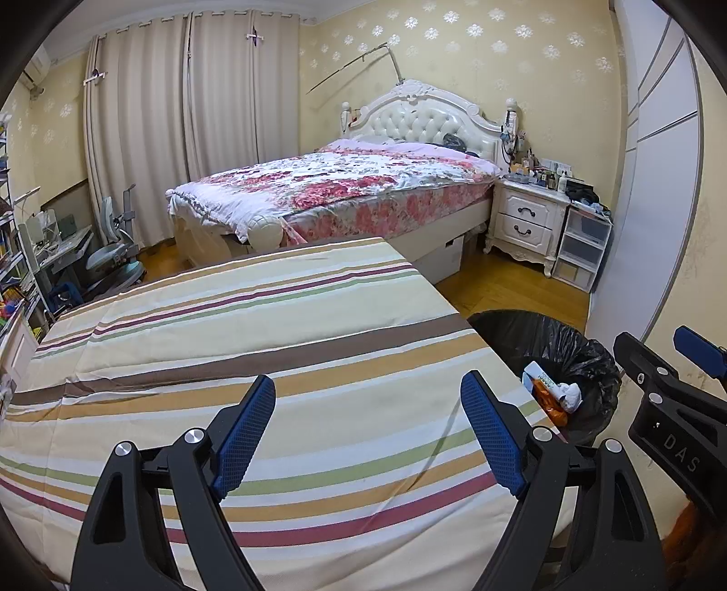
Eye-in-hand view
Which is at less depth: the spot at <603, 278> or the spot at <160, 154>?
the spot at <603, 278>
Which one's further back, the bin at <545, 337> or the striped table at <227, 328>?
the bin
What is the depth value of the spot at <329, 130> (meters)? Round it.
about 2.9 m
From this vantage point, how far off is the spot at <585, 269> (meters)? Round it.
about 1.4 m
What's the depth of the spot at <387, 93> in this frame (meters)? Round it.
about 2.1 m
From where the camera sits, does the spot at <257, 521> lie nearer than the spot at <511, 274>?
yep
